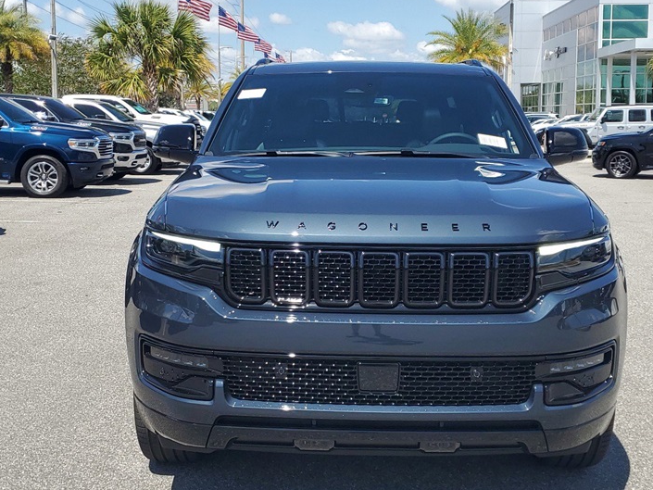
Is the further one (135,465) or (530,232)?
(135,465)

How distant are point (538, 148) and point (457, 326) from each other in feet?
5.74

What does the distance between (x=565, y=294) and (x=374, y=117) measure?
70.7 inches

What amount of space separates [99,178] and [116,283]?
8814 mm

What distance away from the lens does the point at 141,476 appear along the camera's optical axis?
148 inches

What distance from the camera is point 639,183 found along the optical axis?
21261 millimetres

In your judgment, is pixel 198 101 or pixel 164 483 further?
pixel 198 101

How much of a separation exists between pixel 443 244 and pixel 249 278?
27.2 inches

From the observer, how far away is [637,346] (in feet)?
19.5

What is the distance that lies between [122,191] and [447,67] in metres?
13.9

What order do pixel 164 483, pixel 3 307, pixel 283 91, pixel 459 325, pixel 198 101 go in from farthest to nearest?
pixel 198 101, pixel 3 307, pixel 283 91, pixel 164 483, pixel 459 325

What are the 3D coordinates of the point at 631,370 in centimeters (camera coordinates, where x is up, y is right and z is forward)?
(-77, 186, 536)

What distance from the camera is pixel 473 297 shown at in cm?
309

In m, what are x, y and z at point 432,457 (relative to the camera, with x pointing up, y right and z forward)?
(-0.81, 0.40, 3.35)

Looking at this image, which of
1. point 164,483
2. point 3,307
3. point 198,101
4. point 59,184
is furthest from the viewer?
point 198,101

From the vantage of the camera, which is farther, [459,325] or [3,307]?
[3,307]

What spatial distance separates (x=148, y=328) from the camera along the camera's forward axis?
321 centimetres

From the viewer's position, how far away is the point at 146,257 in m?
3.35

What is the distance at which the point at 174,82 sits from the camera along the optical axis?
3828 centimetres

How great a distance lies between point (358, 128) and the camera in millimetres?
4524

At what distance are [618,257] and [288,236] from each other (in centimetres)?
136

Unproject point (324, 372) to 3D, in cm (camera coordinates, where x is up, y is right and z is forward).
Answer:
(-45, -1, 307)

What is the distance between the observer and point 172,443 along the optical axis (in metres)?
3.50
